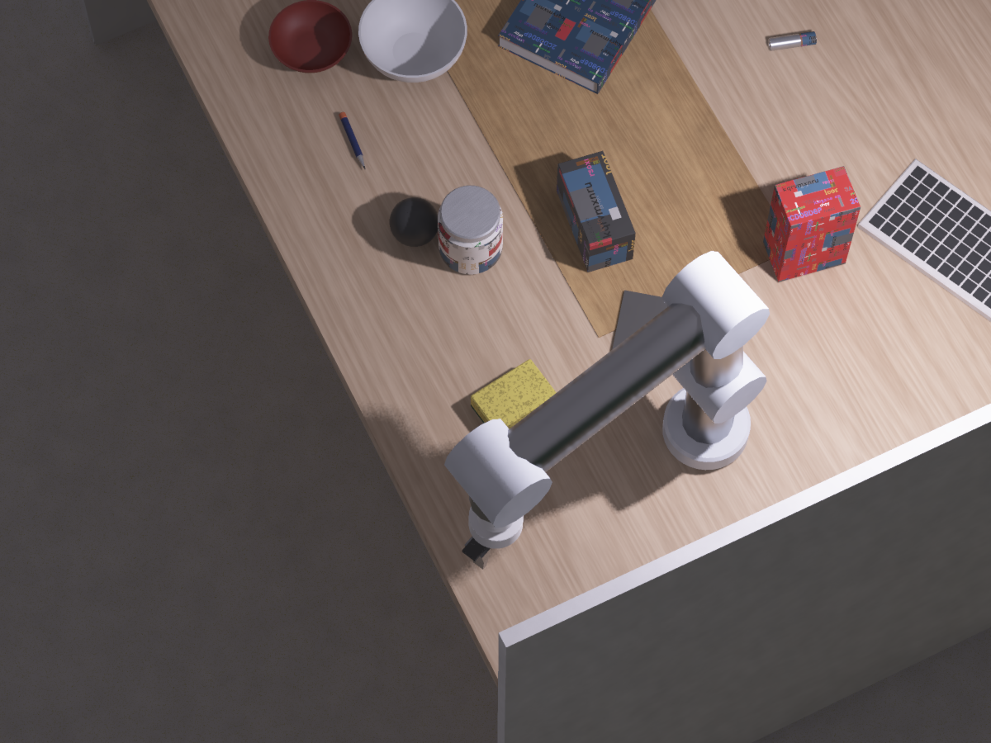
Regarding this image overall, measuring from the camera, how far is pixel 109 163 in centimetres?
456.0

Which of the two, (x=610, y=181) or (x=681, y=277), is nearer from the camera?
(x=681, y=277)

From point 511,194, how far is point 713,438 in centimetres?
46.2

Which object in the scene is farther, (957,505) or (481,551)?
(957,505)

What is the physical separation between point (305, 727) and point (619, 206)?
107.0 cm

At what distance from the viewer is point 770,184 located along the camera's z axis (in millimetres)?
3673

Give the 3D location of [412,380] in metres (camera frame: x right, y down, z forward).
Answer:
(-0.109, 0.013, 3.552)

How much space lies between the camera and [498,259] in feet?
11.867

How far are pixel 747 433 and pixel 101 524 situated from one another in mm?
1259

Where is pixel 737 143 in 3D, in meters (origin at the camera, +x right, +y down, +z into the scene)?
(0.331, -0.313, 3.699)

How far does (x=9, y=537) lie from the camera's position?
4.284 metres

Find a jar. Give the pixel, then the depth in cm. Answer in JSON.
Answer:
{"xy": [470, 229], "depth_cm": 352.5}

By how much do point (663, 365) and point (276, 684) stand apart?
129.9 cm

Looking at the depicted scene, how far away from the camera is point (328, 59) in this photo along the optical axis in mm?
3745

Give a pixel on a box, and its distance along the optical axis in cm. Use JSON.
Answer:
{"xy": [595, 211], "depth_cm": 356.5}

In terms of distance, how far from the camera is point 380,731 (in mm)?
4155

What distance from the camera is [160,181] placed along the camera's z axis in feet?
14.914

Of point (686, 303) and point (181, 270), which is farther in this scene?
point (181, 270)

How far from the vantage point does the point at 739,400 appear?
333.9 cm
